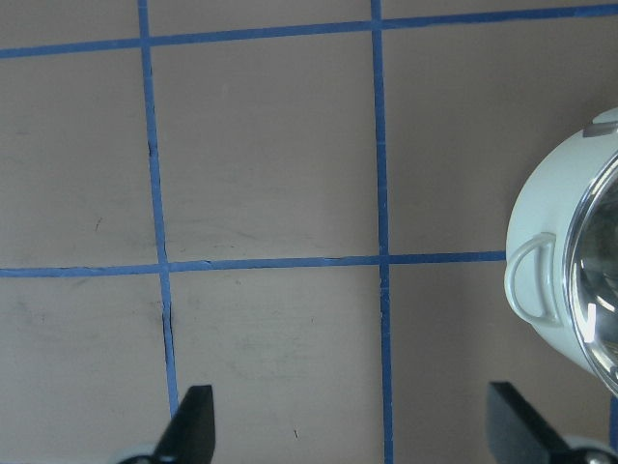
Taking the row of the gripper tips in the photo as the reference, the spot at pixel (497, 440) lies below it.
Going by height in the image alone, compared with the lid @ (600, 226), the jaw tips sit lower.
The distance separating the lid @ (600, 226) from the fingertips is 36.1 centimetres.
